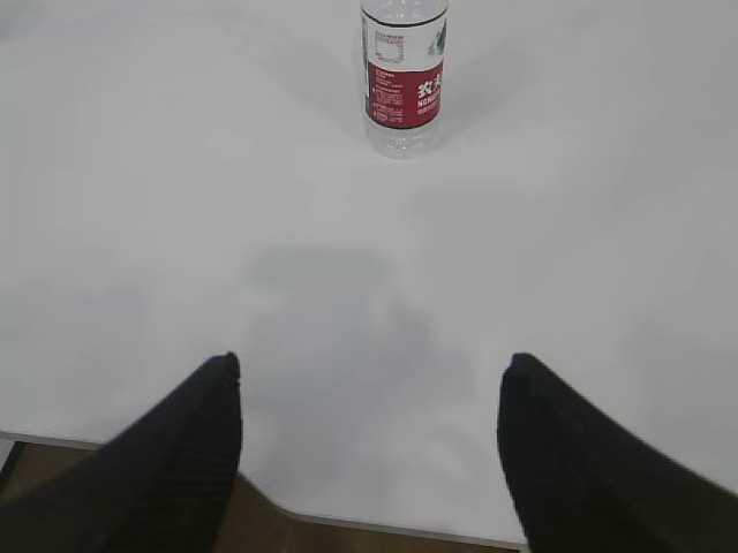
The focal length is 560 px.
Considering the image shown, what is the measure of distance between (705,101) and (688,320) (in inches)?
9.58

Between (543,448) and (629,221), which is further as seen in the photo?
(629,221)

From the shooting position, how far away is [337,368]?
1.225 feet

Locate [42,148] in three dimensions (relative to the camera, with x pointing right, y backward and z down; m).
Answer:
(-0.299, -0.517, -0.098)

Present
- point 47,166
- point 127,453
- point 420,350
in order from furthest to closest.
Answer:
point 47,166 → point 420,350 → point 127,453

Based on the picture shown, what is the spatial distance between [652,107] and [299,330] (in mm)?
377

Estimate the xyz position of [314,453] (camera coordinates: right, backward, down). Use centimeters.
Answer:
(-3.5, -34.0, 11.8)

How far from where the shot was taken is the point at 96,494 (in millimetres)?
69

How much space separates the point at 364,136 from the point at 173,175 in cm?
17.1

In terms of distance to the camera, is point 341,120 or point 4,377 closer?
point 4,377

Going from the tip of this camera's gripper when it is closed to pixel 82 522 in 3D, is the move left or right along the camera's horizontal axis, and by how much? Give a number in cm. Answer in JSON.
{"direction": "left", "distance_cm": 3.1}

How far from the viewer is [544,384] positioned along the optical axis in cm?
10.1

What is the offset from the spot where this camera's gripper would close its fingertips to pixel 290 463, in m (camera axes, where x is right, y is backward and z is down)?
(-0.048, -0.216, 0.098)

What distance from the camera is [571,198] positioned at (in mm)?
455

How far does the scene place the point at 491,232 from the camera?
0.438 metres

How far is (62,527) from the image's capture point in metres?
0.062

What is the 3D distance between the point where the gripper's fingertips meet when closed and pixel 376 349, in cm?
26.2

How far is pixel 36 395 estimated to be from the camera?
1.216 ft

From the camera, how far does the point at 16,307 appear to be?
0.413 metres

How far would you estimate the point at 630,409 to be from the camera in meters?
0.348

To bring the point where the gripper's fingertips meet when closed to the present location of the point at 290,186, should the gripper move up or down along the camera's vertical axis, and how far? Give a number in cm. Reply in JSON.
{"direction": "up", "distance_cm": 8.5}

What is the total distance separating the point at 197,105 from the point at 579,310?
391mm

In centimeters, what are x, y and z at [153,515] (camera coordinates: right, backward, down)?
(-2.8, -7.4, 3.4)

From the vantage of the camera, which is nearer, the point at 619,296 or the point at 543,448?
the point at 543,448

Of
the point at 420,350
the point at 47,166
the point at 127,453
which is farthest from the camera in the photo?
the point at 47,166

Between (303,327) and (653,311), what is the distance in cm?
24.0

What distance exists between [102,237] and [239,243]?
110 millimetres
